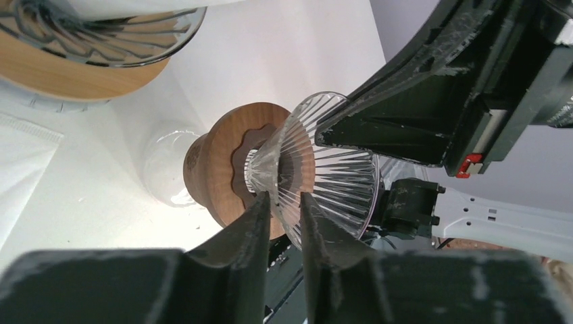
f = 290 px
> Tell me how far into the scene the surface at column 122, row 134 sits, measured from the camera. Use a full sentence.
The distance from the camera to the surface at column 122, row 134 is 10.8 inches.
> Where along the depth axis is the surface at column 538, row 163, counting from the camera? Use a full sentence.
From the lens, the surface at column 538, row 163 is about 23.1 inches away.
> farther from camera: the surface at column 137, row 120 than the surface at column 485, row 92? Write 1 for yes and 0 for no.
1
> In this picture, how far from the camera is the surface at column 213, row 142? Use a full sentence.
In this image, the depth of the surface at column 213, row 142 is roughly 7.2 inches.
